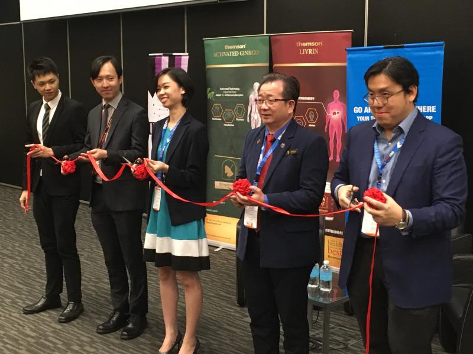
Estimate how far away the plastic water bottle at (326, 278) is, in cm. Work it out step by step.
Edge pixels: (326, 260), (325, 292)
Physical size: about 17.9 cm
Size in the image = sqrt((326 - 325)^2 + (292 - 260)^2) = 32 px
Focal length: about 560 px
Distance = focal length * physical size / size in the image = 560 * 17.9 / 32 = 313.2 cm
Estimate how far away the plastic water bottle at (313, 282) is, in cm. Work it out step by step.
Edge pixels: (315, 264), (314, 297)
Physical size: about 18.6 cm
Size in the image = sqrt((315 - 314)^2 + (297 - 264)^2) = 33 px
Distance = focal length * physical size / size in the image = 560 * 18.6 / 33 = 315.6 cm
